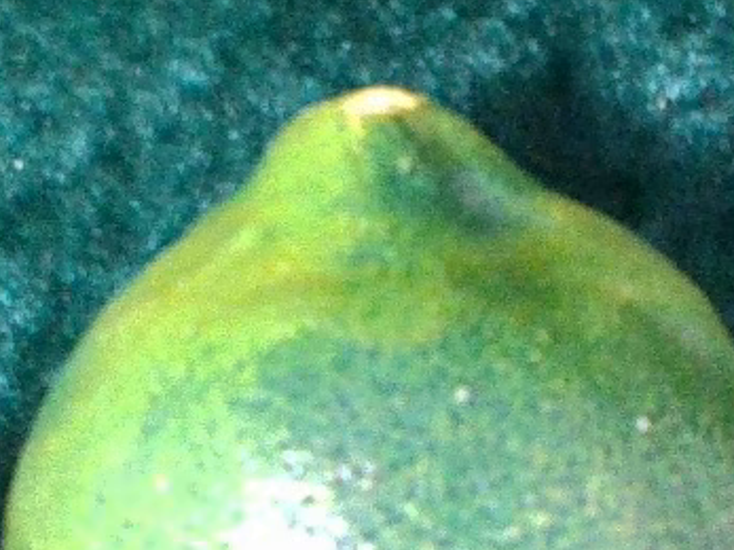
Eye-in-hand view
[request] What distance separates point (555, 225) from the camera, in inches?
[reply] 3.6 in
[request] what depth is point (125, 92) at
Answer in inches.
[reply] 4.7 in
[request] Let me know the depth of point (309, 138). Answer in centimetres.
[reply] 9.0 cm
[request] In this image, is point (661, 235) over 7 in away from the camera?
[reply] no
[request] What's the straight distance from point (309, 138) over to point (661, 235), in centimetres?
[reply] 4.7 cm
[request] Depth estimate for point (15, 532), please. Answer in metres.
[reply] 0.090 m
